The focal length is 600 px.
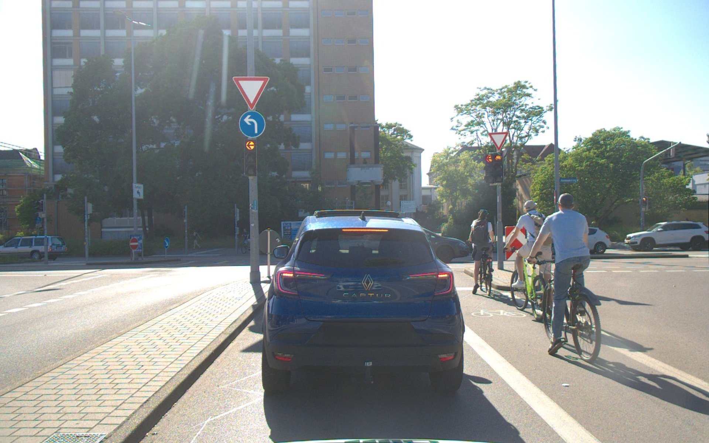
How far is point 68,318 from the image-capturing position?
32.5 ft

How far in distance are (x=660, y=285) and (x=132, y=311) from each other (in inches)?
448

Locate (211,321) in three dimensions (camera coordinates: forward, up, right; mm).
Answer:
(8303, -1378, -2072)

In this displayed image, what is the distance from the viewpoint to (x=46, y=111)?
77.6 metres

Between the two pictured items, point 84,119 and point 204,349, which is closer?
point 204,349

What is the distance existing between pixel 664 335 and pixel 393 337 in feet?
16.2

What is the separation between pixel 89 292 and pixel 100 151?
3929cm

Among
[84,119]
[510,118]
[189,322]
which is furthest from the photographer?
[510,118]

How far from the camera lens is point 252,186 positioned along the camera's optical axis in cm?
5220

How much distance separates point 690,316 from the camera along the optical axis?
9.66m

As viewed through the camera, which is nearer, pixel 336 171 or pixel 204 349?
pixel 204 349

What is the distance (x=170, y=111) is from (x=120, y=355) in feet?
150

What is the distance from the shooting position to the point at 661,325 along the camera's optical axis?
29.3 feet

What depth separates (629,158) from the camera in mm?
41649

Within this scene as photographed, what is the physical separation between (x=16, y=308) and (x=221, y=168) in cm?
4232

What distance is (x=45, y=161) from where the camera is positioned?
77.4m

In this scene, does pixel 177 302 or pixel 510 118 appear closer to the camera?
pixel 177 302

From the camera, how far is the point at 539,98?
2692 inches

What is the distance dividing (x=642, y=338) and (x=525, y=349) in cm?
186

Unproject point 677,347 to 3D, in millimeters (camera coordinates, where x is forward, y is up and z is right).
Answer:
(7321, -1516, 3894)

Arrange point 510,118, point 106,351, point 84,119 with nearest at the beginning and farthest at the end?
point 106,351 < point 84,119 < point 510,118

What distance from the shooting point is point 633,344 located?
750cm

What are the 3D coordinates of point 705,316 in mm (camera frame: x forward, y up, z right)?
(9623, -1526, 5566)
